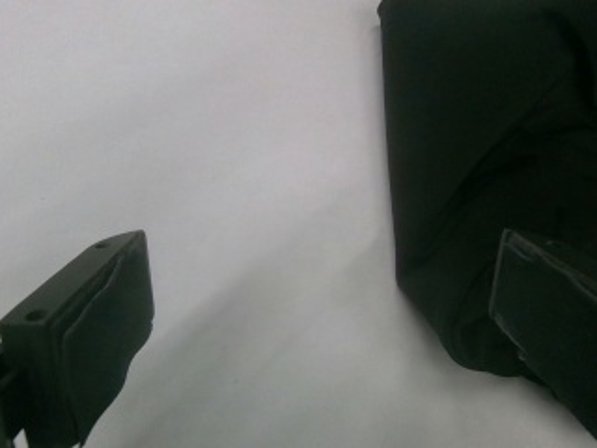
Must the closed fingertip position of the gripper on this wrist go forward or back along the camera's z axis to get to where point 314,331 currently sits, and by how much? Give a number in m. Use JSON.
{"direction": "forward", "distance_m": 0.032}

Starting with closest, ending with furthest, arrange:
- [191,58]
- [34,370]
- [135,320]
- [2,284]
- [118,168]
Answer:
[34,370] < [135,320] < [2,284] < [118,168] < [191,58]

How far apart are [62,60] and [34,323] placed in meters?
0.162

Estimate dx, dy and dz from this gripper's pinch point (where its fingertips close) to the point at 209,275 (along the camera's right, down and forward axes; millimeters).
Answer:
(-37, 11, 33)

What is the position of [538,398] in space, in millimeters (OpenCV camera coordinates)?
(87, 64, 150)

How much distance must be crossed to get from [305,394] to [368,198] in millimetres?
84

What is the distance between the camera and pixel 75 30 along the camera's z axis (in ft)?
0.610

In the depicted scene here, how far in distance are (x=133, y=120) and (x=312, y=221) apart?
3.45 inches

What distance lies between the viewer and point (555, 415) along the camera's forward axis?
0.489 ft

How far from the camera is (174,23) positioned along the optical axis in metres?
0.201

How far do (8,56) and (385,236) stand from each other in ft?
0.595

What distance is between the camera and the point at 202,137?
17.3 cm

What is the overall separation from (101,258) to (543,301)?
8.6cm

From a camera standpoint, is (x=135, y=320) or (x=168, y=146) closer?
(x=135, y=320)

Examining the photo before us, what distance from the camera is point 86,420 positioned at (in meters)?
0.066

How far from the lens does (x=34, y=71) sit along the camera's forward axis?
0.171 m

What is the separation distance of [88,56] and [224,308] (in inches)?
5.23

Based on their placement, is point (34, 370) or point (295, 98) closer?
point (34, 370)

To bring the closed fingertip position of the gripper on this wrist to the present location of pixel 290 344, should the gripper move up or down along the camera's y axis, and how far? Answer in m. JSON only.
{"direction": "down", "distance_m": 0.035}

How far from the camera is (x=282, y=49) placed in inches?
8.19

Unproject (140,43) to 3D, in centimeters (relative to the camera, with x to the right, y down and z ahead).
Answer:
(-7.6, -8.6, 19.0)

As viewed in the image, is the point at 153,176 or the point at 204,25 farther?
the point at 204,25

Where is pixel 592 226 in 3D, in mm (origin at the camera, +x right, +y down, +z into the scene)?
(131, 1, 185)

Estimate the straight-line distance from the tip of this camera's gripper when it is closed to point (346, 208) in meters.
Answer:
0.062

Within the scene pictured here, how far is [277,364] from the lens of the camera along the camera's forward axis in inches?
5.41

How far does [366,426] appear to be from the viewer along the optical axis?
0.441 ft

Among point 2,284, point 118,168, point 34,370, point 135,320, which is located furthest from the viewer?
point 118,168
